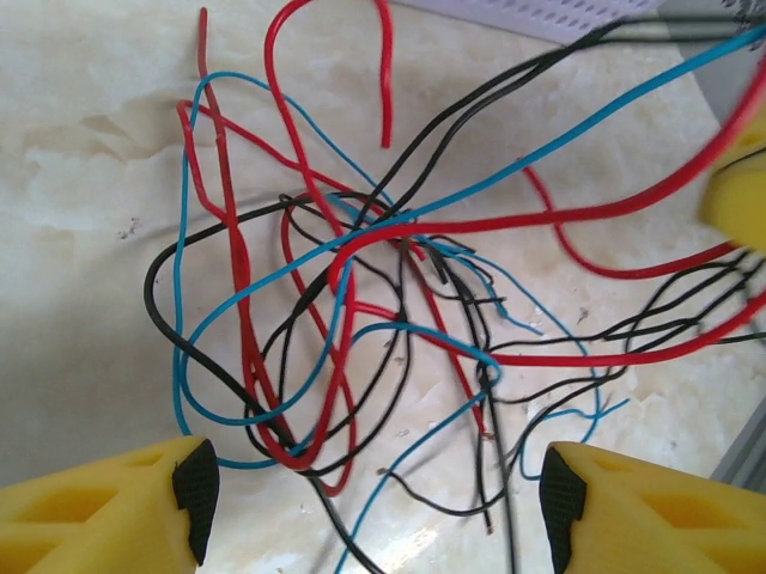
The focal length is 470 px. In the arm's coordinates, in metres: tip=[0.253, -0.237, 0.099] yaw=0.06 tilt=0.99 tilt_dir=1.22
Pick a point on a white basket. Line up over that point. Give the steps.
White basket: pixel (559, 20)
Where the gripper would land: (248, 475)
Error right in the picture ≈ 0.180 m
Error up in the picture ≈ 0.314 m
Picture right, in the arm's axes = (cos(yaw), sin(yaw)) = (cos(0.06), sin(0.06)) = (0.998, 0.060)
Picture up, in the arm's axes = (-sin(yaw), cos(yaw)) = (-0.060, 0.998)
Move = error right × picture right + error up × picture up = 0.180 × (0.998, 0.060) + 0.314 × (-0.060, 0.998) = (0.161, 0.324) m
Goal = tip + move = (0.253, -0.237) + (0.161, 0.324) = (0.414, 0.087) m
Length of the move = √(0.161² + 0.324²) = 0.362 m
Lined up to begin with (within 0.02 m)? 0.362 ≥ 0.02, so no
